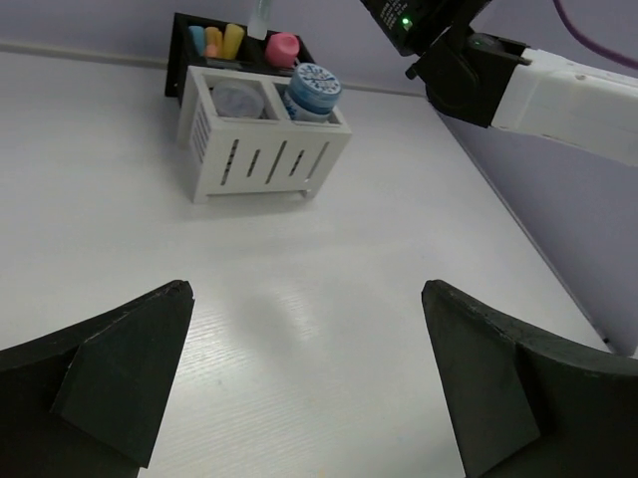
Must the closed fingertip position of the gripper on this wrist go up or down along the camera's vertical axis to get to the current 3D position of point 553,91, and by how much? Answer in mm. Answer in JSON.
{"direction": "up", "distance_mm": 132}

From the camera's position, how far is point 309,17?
695 millimetres

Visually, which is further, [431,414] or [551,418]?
[431,414]

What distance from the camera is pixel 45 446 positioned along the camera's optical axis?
0.07m

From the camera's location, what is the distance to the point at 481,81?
0.31m

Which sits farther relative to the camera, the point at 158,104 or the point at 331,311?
the point at 158,104

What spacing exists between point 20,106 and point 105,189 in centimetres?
15.8

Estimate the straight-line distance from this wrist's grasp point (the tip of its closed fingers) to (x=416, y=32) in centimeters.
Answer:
26.9

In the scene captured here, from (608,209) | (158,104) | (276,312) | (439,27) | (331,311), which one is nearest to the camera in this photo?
(439,27)

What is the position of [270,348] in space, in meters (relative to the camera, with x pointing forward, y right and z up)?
(0.437, -0.058, -0.116)

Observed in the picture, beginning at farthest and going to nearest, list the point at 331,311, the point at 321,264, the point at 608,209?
the point at 608,209 > the point at 321,264 > the point at 331,311

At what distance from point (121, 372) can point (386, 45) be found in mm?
869

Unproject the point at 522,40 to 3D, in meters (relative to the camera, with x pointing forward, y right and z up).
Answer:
(0.806, 0.420, 0.427)

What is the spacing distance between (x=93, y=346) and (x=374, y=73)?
0.90 metres

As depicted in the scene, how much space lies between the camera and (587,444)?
0.06m

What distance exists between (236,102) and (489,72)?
279 millimetres

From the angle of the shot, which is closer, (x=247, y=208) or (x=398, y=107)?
(x=247, y=208)

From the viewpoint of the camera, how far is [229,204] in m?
0.53

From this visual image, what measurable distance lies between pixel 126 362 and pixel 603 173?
0.85m

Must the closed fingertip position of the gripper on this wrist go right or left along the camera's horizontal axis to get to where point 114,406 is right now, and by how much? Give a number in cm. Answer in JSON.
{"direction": "left", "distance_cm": 4.6}

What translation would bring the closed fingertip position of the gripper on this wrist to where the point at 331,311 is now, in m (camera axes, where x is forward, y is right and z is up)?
(0.348, 0.018, -0.069)

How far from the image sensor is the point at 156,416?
12.0cm

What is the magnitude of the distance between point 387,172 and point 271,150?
30.0 cm

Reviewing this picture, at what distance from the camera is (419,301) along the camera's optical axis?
56.8 centimetres

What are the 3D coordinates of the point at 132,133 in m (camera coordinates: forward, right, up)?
(0.526, -0.258, 0.150)

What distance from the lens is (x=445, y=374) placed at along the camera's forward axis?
0.13m

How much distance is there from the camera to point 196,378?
387 mm
